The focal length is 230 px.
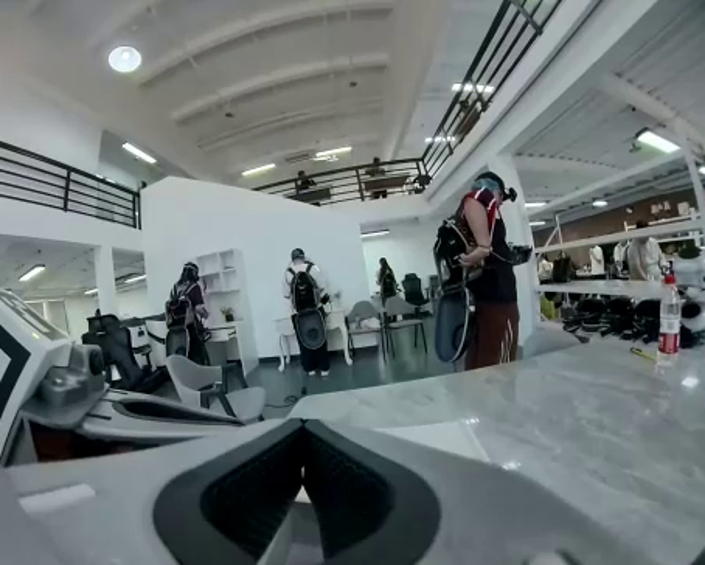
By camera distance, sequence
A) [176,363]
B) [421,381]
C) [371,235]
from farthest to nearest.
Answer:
[371,235] > [176,363] > [421,381]

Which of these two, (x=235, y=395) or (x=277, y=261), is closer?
(x=235, y=395)

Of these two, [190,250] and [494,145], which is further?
[190,250]

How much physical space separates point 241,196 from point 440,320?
10.970 ft

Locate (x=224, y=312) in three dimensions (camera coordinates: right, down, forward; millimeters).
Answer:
(-1971, 450, 3250)

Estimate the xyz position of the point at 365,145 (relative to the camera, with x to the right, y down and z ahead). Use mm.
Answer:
(527, -4366, 7091)

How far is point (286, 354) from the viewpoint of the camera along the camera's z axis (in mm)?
3098

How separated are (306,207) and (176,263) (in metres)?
2.359

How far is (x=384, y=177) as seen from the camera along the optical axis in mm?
5128

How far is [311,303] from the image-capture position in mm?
2695

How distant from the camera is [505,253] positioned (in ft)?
4.255

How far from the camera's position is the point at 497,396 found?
0.502 m

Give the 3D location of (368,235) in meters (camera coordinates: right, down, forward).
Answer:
(0.371, -1.054, 5.263)

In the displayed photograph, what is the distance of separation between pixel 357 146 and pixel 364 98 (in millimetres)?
1813

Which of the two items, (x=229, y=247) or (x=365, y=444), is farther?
(x=229, y=247)

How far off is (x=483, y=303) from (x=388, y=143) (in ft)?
21.689

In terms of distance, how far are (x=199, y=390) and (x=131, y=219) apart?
4.417m

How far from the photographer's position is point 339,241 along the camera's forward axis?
348.6 cm

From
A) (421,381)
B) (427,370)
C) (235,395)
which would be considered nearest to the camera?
(421,381)

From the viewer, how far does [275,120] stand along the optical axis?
17.720 ft

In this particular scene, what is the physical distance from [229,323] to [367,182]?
158.14 inches

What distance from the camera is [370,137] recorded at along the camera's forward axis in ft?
22.573

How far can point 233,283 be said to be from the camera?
326.6 cm
